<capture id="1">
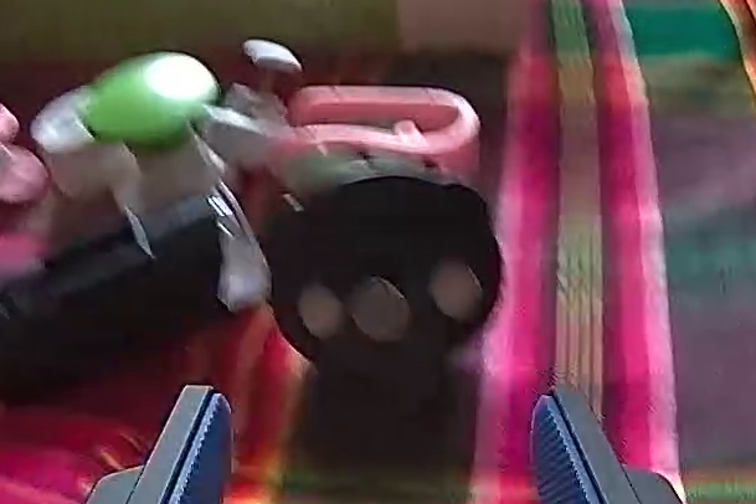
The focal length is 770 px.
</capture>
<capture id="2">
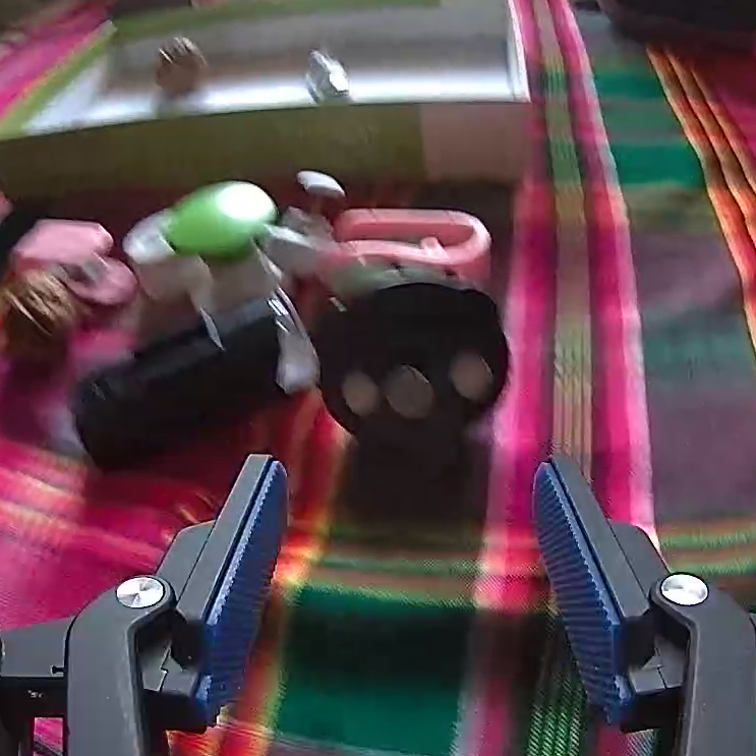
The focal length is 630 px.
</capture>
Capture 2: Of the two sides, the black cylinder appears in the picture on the left.
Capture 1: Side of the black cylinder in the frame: left.
